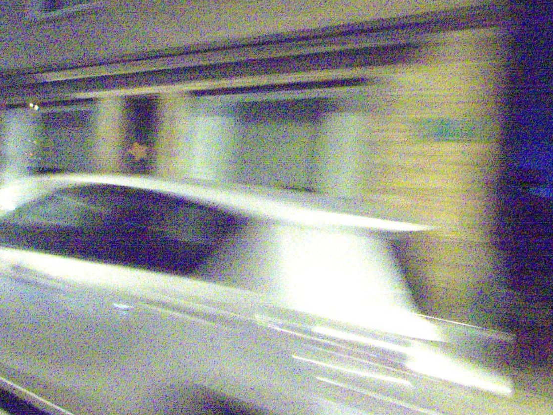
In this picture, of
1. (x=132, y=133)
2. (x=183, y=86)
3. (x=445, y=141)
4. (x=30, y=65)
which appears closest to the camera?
(x=445, y=141)

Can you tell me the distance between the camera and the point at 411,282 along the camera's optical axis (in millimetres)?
2148

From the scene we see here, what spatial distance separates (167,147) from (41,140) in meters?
3.05

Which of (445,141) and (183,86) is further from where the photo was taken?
(183,86)

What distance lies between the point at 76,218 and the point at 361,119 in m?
4.49

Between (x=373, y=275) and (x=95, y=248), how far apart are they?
58.8 inches

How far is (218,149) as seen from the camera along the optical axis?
7330mm

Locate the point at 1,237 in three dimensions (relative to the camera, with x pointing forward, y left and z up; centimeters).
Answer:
(306, 185, -20)

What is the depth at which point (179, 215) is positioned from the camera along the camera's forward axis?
2.49m

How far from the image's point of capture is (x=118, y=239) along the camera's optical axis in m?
2.71

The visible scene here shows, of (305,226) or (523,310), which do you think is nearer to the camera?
(305,226)

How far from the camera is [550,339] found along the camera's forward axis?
29.8 feet

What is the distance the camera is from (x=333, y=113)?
22.2ft

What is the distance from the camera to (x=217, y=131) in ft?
24.1

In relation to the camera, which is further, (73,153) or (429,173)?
(73,153)

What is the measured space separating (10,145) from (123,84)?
340cm

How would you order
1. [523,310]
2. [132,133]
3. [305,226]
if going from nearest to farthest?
[305,226] → [132,133] → [523,310]

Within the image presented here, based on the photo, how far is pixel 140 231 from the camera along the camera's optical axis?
2.58 meters

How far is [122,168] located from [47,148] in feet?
7.76

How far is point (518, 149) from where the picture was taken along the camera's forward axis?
14.9m

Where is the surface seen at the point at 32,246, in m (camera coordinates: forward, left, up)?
(3.12, 1.66, -0.26)

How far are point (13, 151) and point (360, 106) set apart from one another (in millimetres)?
7073

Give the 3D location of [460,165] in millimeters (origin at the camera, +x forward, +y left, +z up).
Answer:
(5523, -1926, 432)
